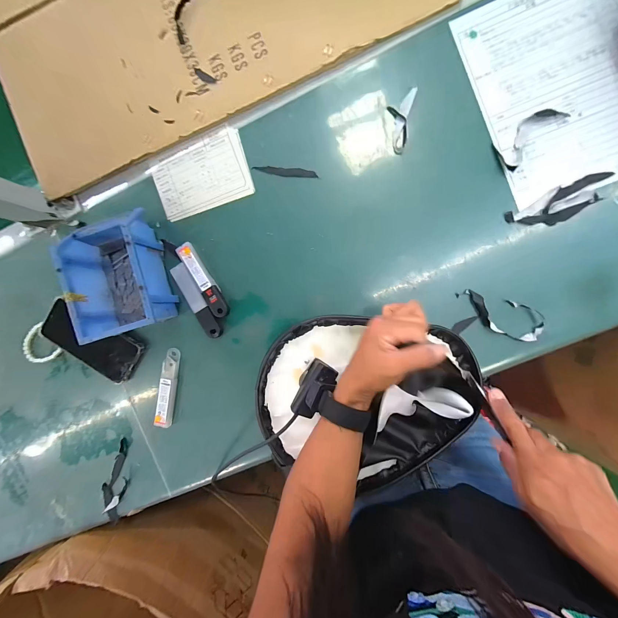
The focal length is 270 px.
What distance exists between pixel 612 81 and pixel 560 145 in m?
0.10

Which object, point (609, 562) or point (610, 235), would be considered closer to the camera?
point (609, 562)

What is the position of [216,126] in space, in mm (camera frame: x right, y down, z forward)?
(-143, -282, 411)

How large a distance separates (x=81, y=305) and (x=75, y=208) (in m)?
0.17

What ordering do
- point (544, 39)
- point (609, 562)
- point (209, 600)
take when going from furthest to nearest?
point (209, 600)
point (544, 39)
point (609, 562)

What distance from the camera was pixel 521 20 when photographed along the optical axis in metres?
0.37

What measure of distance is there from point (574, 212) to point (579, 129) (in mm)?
115

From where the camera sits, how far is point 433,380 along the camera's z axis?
0.31 metres

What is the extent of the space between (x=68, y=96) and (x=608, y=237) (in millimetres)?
873

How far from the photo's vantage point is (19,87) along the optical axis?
41.7 cm

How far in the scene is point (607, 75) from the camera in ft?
1.19

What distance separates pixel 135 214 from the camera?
39.4 centimetres

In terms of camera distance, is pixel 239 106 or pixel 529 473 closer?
pixel 529 473

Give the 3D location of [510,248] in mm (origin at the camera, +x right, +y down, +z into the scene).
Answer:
(288, -86, 379)

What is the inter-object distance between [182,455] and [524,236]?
0.63 m

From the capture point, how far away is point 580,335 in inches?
15.01

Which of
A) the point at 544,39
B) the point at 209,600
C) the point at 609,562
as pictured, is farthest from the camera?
the point at 209,600

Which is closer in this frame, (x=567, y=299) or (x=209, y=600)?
(x=567, y=299)

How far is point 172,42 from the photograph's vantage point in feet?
1.34

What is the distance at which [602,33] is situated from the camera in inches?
14.20

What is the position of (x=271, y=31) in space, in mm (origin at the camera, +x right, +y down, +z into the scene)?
(-55, -408, 391)

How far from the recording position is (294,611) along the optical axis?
21.3cm

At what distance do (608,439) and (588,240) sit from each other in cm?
58.5
